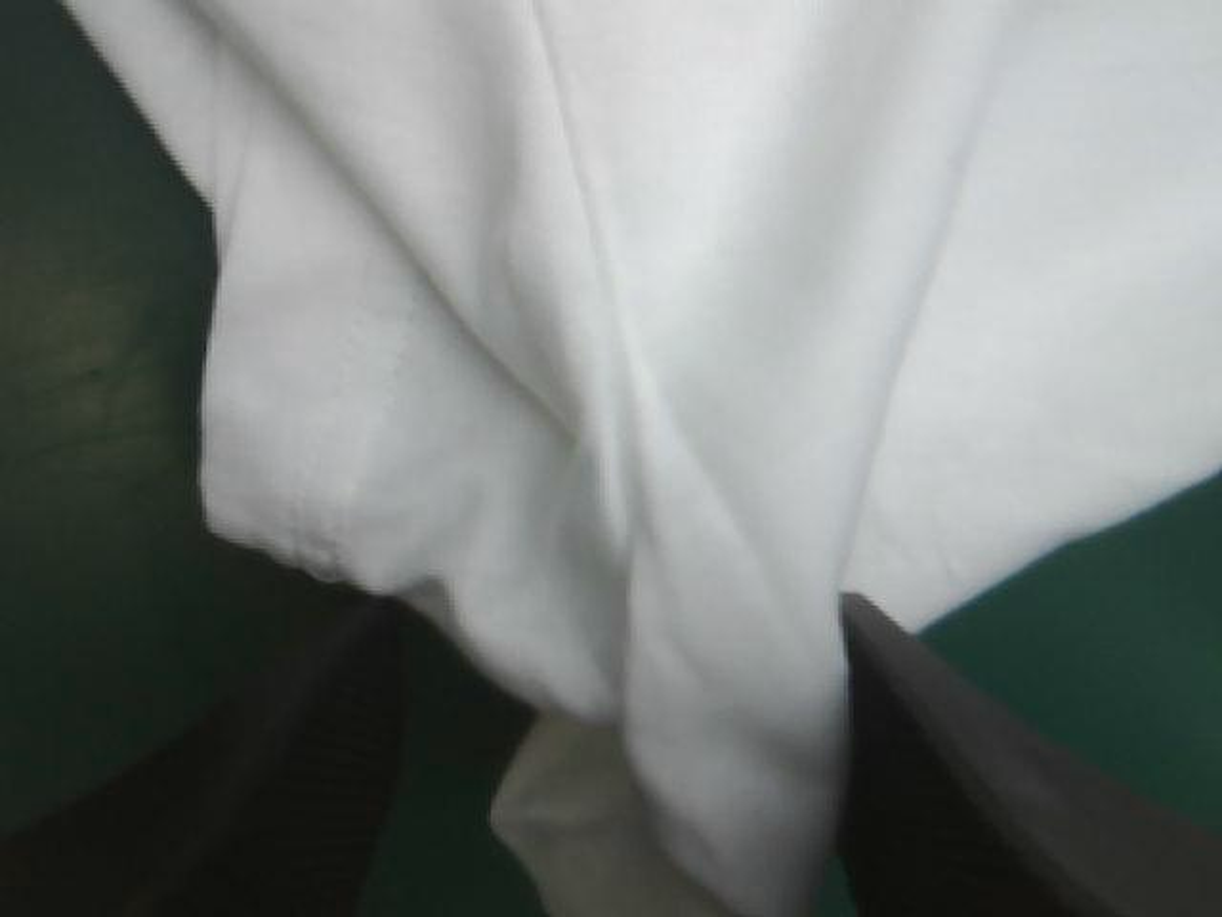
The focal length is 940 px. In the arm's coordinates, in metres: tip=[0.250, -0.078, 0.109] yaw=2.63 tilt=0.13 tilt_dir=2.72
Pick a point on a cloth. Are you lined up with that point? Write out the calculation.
Cloth: pixel (646, 325)
Spot straight below the gripper: (615, 659)
Gap right in the image ~ 0.004 m
Gap up in the image ~ 0.045 m
Image right, in the arm's axes = (cos(yaw), sin(yaw)) = (cos(2.63), sin(2.63)) = (-0.872, 0.490)
Image up, in the arm's axes = (-sin(yaw), cos(yaw)) = (-0.490, -0.872)
Move = gap right * image right + gap up * image up = 0.004 * (-0.872, 0.490) + 0.045 * (-0.490, -0.872) = (-0.026, -0.037) m
New position = tip + move = (0.250, -0.078) + (-0.026, -0.037) = (0.224, -0.115) m
Distance to move = sqrt((-0.026)**2 + (-0.037)**2) = 0.045 m
Lined up (within 0.02 m)? 0.045 >= 0.02, so no
